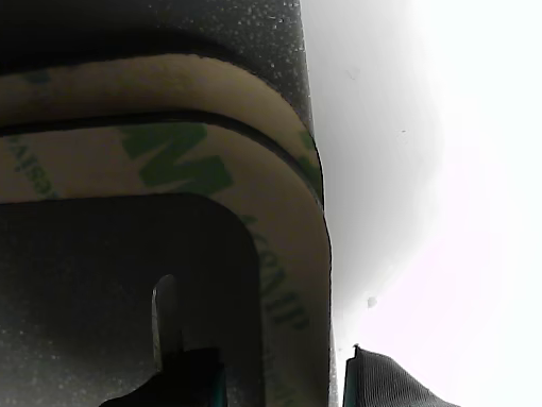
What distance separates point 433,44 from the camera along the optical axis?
120 millimetres

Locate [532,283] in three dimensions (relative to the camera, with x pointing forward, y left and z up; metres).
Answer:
(0.140, -0.053, -0.016)

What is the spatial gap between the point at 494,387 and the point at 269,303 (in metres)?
0.067

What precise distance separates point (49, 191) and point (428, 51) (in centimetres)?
6.6

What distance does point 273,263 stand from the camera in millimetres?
109

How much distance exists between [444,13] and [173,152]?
52mm

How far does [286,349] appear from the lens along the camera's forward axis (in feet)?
0.380

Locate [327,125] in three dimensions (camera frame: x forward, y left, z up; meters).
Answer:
(0.125, -0.010, 0.013)

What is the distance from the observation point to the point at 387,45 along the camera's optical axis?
0.120 meters

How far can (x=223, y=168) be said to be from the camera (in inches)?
4.06

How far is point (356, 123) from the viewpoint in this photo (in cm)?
12.5

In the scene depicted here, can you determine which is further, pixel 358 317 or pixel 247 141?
pixel 358 317

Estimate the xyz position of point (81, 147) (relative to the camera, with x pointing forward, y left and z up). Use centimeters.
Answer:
(10.1, 2.7, 0.8)

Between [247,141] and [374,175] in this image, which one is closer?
[247,141]

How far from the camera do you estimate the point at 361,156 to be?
12.8 centimetres

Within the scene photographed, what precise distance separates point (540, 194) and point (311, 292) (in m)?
0.052

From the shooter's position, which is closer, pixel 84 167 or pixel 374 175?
pixel 84 167

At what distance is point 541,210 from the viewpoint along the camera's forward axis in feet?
0.439

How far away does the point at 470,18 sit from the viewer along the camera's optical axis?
0.388 feet
